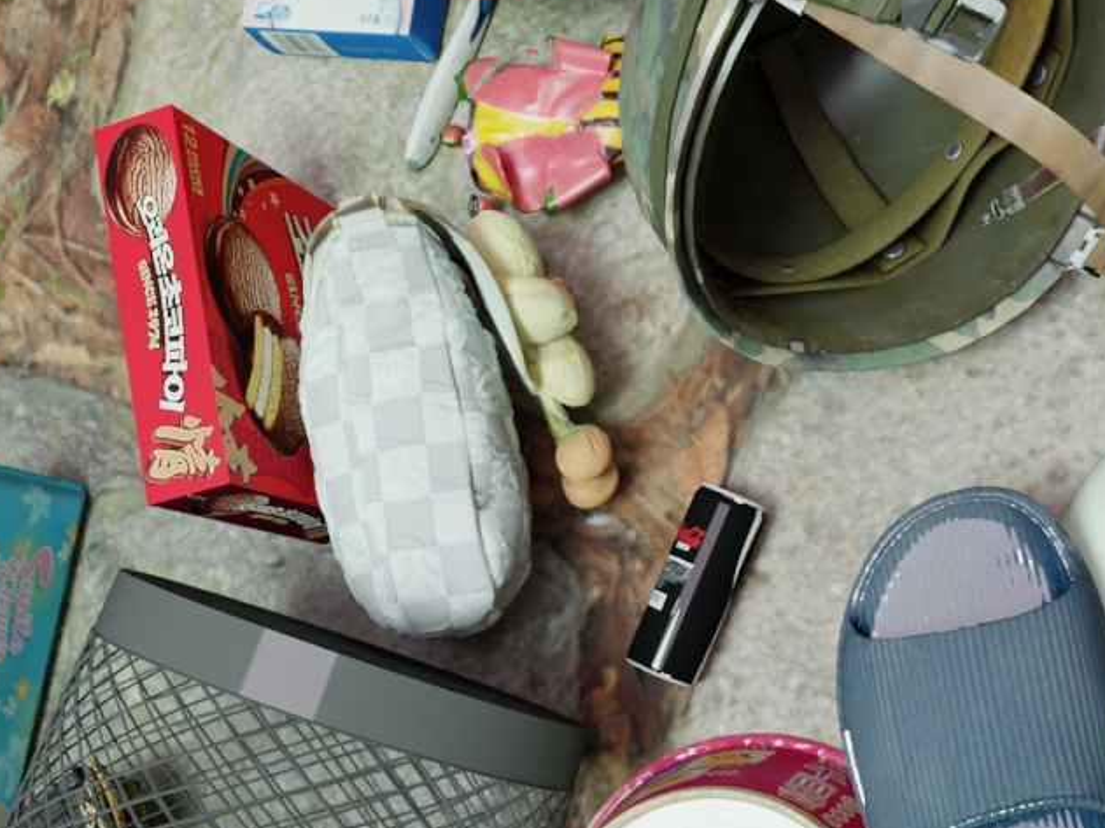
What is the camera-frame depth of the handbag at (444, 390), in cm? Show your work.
Edges: (387, 195), (469, 635)
Physical size across the line of sight ≈ 18.4 cm
Size in pixels = √((469 − 387)² + (635 − 195)²) = 448 px
Focal length ≈ 1610 px
Depth = focal length × physical size / size in pixels = 1610 × 18.4 / 448 = 66.1 cm
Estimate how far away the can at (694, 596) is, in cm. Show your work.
Edges: (734, 492), (657, 678)
Physical size across the line of sight ≈ 8.3 cm
Size in pixels = √((734 − 657)² + (678 − 492)²) = 201 px
Depth = focal length × physical size / size in pixels = 1610 × 8.3 / 201 = 66.5 cm
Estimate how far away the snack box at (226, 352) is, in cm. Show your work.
Edges: (182, 110), (246, 527)
Physical size across the line of sight ≈ 17.7 cm
Size in pixels = √((246 − 182)² + (527 − 110)²) = 422 px
Depth = focal length × physical size / size in pixels = 1610 × 17.7 / 422 = 67.5 cm
